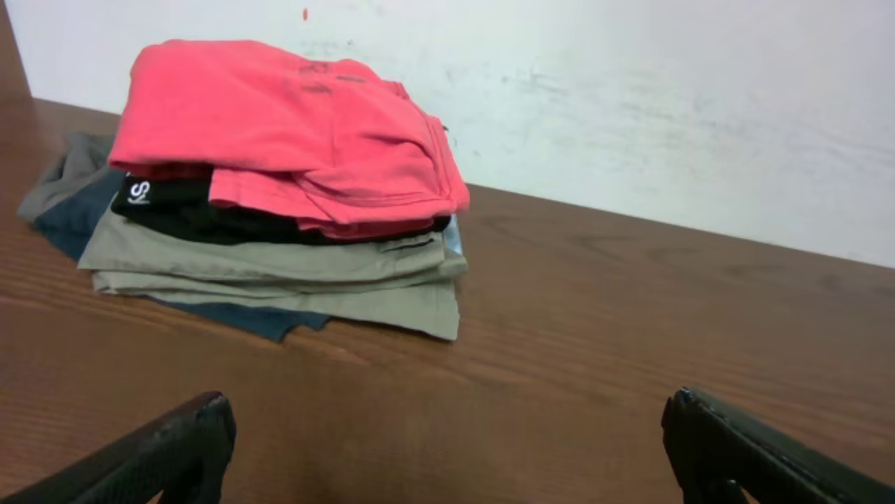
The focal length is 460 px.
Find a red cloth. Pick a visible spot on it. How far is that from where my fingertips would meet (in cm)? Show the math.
Where the fingertips would meet: pixel (446, 413), depth ≈ 9.5 cm
Red cloth: pixel (312, 133), depth ≈ 30.1 cm
Forward = object depth - fingertip depth = 30.1 - 9.5 = 20.6 cm
Right of the fingertips ≈ -9.1 cm
Down from the fingertips ≈ -11.3 cm
Straight-line distance = sqrt(forward^2 + right^2 + down^2) = sqrt(20.6^2 + (-9.1)^2 + (-11.3)^2) = 25.2 cm
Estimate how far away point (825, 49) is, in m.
0.50
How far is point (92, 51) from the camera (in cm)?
54.1
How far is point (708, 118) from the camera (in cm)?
54.8
